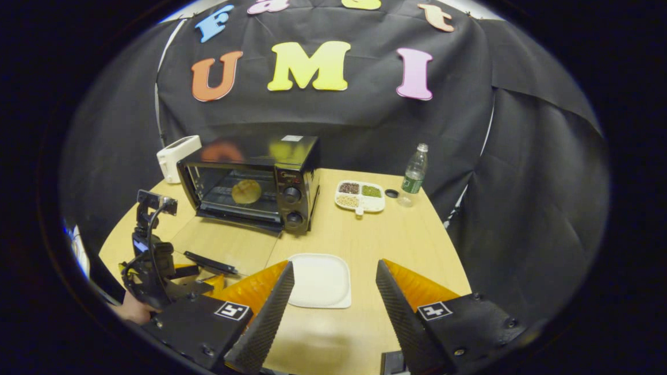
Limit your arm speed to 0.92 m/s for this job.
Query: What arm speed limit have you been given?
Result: Your arm speed limit is 0.92 m/s.
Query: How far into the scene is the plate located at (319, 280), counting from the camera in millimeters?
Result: 323 mm
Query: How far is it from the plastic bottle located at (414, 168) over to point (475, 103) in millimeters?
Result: 650 mm
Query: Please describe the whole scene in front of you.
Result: A light wooden table holds a black toaster oven with a round, bread-like item inside, along with a white plate, a divided tray of small foods and a clear bottle with a green label. Black curtains hang behind the table, with large colourful letters on them. Another black device stands at the left side of the table.
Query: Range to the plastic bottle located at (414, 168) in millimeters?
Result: 490 mm
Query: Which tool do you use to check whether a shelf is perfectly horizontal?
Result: A spirit level
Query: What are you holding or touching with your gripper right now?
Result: Nothing
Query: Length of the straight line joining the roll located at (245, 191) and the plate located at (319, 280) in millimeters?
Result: 315 mm
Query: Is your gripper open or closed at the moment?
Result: Open
